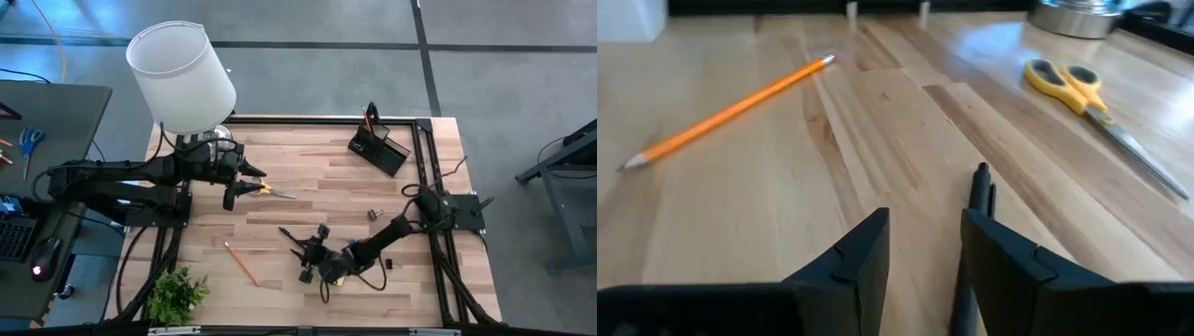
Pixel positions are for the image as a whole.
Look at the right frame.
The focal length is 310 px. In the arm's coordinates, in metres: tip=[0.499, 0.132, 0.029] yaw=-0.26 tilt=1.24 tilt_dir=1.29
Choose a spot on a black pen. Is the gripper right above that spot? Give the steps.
Black pen: at (980, 185)
Going straight down, the gripper lands at: (922, 274)
Error right in the image ≈ 0.035 m
Error up in the image ≈ 0.053 m
Image right, in the arm's axes = (cos(yaw), sin(yaw)) = (cos(-0.26), sin(-0.26)) = (0.966, -0.257)
Image up, in the arm's axes = (-sin(yaw), cos(yaw)) = (0.257, 0.966)
Move = error right × image right + error up × image up = 0.035 × (0.966, -0.257) + 0.053 × (0.257, 0.966) = (0.047, 0.042) m
Target = tip + move = (0.499, 0.132) + (0.047, 0.042) = (0.546, 0.174) m
Distance to move = √(0.047² + 0.042²) = 0.063 m
Lined up (within 0.02 m)? 0.063 ≥ 0.02, so no
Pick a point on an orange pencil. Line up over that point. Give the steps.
Orange pencil: at (728, 112)
Going straight down, the gripper lands at: (922, 274)
Error right in the image ≈ -0.128 m
Error up in the image ≈ 0.110 m
Image right, in the arm's axes = (cos(yaw), sin(yaw)) = (cos(-0.26), sin(-0.26)) = (0.966, -0.257)
Image up, in the arm's axes = (-sin(yaw), cos(yaw)) = (0.257, 0.966)
Move = error right × image right + error up × image up = -0.128 × (0.966, -0.257) + 0.110 × (0.257, 0.966) = (-0.095, 0.139) m
Target = tip + move = (0.499, 0.132) + (-0.095, 0.139) = (0.404, 0.271) m
Distance to move = √((-0.095)² + 0.139²) = 0.168 m
Lined up before moving (within 0.02 m)? 0.168 ≥ 0.02, so no
